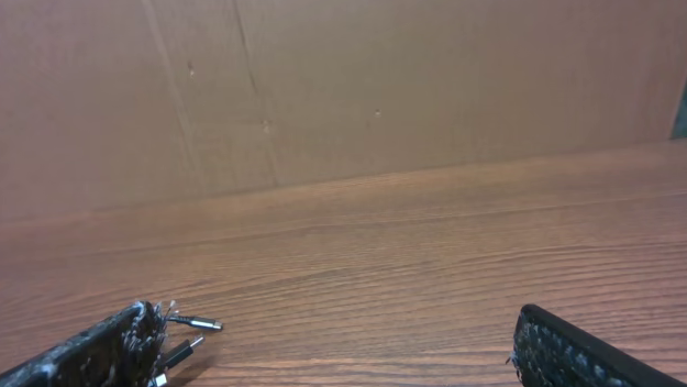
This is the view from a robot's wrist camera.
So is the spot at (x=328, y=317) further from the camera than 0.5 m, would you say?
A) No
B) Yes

A

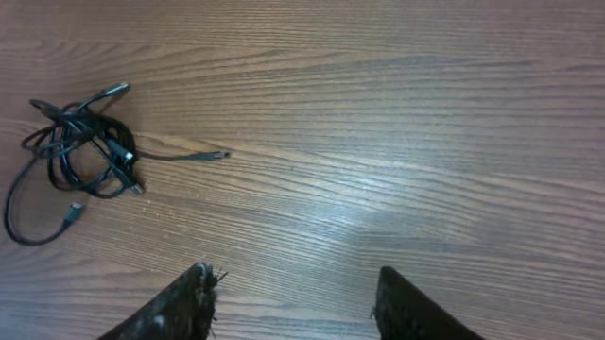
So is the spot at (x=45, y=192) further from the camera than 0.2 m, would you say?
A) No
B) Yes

B

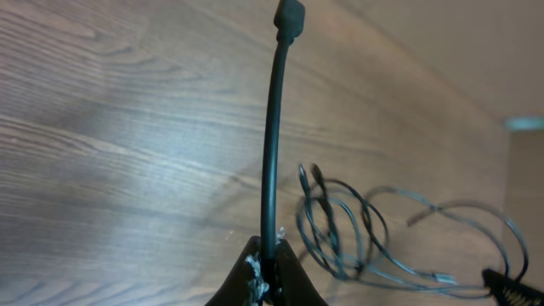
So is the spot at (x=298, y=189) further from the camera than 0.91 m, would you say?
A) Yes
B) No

B

